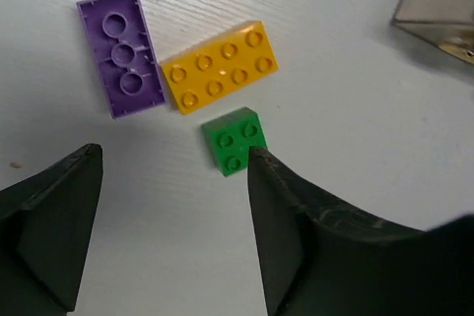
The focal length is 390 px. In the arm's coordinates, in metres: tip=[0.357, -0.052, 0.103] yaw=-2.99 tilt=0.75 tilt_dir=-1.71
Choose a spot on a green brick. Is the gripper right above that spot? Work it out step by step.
Green brick: pixel (230, 134)
Spot straight below the gripper: (141, 113)
Error right in the picture: about 0.050 m
Error up in the picture: about -0.012 m
Picture right, in the arm's axes = (cos(yaw), sin(yaw)) = (cos(-2.99), sin(-2.99)) = (-0.989, -0.151)
Picture up, in the arm's axes = (-sin(yaw), cos(yaw)) = (0.151, -0.989)
Move = error right * picture right + error up * picture up = 0.050 * (-0.989, -0.151) + (-0.012) * (0.151, -0.989) = (-0.051, 0.004) m
Goal = tip + move = (0.357, -0.052) + (-0.051, 0.004) = (0.306, -0.048) m
Distance to move = sqrt((-0.051)^2 + 0.004^2) = 0.051 m
Lined up (within 0.02 m)? 0.051 >= 0.02, so no
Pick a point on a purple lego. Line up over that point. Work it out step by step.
Purple lego: pixel (113, 21)
Spot straight below the gripper: (141, 113)
Error right in the picture: about -0.016 m
Error up in the picture: about 0.053 m
Picture right, in the arm's axes = (cos(yaw), sin(yaw)) = (cos(-2.99), sin(-2.99)) = (-0.989, -0.151)
Picture up, in the arm's axes = (-sin(yaw), cos(yaw)) = (0.151, -0.989)
Move = error right * picture right + error up * picture up = -0.016 * (-0.989, -0.151) + 0.053 * (0.151, -0.989) = (0.024, -0.050) m
Goal = tip + move = (0.357, -0.052) + (0.024, -0.050) = (0.381, -0.102) m
Distance to move = sqrt(0.024^2 + (-0.050)^2) = 0.055 m
Lined up to begin with (within 0.02 m)? 0.055 >= 0.02, so no
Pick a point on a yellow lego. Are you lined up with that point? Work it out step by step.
Yellow lego: pixel (237, 58)
Spot straight below the gripper: (141, 113)
Error right in the picture: about 0.053 m
Error up in the picture: about 0.033 m
Picture right, in the arm's axes = (cos(yaw), sin(yaw)) = (cos(-2.99), sin(-2.99)) = (-0.989, -0.151)
Picture up, in the arm's axes = (-sin(yaw), cos(yaw)) = (0.151, -0.989)
Move = error right * picture right + error up * picture up = 0.053 * (-0.989, -0.151) + 0.033 * (0.151, -0.989) = (-0.047, -0.041) m
Goal = tip + move = (0.357, -0.052) + (-0.047, -0.041) = (0.310, -0.093) m
Distance to move = sqrt((-0.047)^2 + (-0.041)^2) = 0.062 m
Lined up (within 0.02 m)? 0.062 >= 0.02, so no
